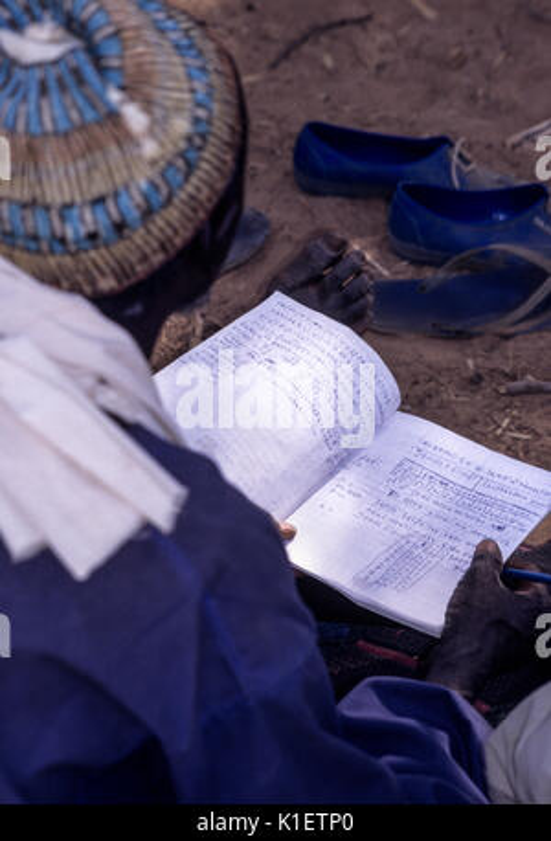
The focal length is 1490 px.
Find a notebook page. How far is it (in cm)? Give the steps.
Position in the image: (276, 445)
Endpoints: (239, 487), (314, 313)
Span in pixels = √((314 − 239)² + (487 − 313)²) = 189 px
Actual span ≈ 17.1 cm
Distance = focal length × actual span ÷ span in pixels = 1490 × 17.1 ÷ 189 = 134.8 cm
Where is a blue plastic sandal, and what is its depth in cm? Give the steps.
Position in the image: (381, 162)
Endpoints: (294, 156), (511, 179)
Span in pixels = √((511 − 294)² + (179 − 156)²) = 218 px
Actual span ≈ 26.3 cm
Distance = focal length × actual span ÷ span in pixels = 1490 × 26.3 ÷ 218 = 179.8 cm
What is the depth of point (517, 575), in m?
1.258
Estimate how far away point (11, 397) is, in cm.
92.5
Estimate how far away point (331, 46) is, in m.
2.101
